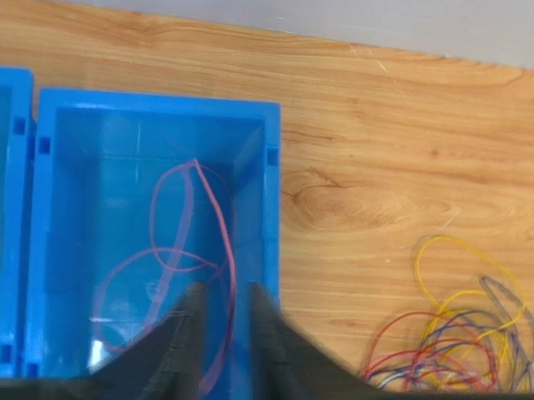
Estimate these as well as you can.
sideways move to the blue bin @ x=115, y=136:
Left: 8.4 cm.
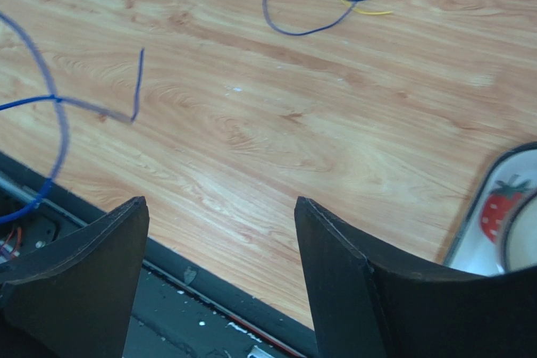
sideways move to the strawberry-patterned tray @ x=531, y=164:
Right: 27.0 cm.
